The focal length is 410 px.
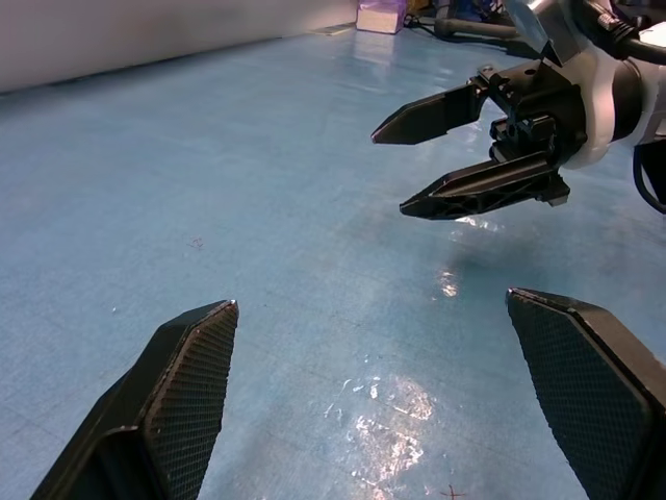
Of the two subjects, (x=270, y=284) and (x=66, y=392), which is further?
(x=270, y=284)

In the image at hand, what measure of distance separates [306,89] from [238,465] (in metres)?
0.448

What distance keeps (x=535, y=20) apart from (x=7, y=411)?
0.266m

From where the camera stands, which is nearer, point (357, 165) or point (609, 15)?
point (609, 15)

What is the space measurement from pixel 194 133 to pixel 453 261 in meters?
0.246

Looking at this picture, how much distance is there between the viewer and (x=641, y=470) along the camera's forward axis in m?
0.061

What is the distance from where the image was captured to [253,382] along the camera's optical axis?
0.167m

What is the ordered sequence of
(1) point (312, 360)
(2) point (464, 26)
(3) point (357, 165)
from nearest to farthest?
1. (1) point (312, 360)
2. (3) point (357, 165)
3. (2) point (464, 26)

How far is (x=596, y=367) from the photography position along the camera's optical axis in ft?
0.229

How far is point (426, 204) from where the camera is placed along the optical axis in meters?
0.211

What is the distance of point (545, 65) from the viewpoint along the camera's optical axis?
210 millimetres

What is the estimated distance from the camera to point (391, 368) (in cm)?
17.9

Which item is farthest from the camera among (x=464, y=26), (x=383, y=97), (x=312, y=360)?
(x=464, y=26)

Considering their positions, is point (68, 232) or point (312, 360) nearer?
point (312, 360)

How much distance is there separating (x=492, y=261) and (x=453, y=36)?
3.015 ft

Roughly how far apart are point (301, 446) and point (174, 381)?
95mm

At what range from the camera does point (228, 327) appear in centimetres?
9.8

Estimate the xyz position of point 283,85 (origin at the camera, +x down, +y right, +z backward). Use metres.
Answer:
(-0.208, -0.062, -0.499)

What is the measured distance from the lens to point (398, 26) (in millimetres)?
1005

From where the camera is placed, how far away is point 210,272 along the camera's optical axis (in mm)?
215

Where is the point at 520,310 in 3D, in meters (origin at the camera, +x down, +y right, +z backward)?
(0.014, 0.046, -0.100)

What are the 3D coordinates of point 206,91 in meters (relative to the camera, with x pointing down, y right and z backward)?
(-0.184, -0.143, -0.454)

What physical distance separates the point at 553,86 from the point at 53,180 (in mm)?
308
